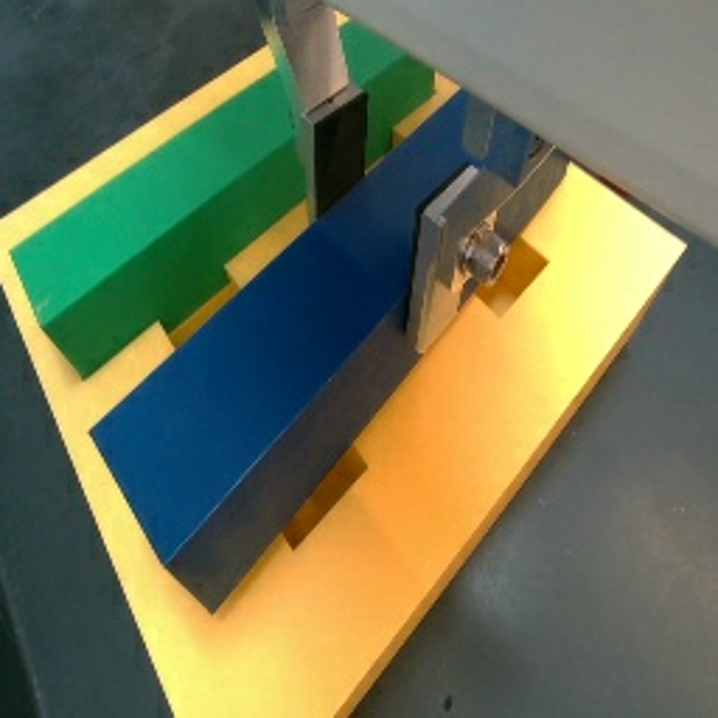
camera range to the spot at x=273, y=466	11.0 cm.
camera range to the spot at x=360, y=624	13.1 cm.
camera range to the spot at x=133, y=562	14.3 cm.
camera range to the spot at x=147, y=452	10.4 cm.
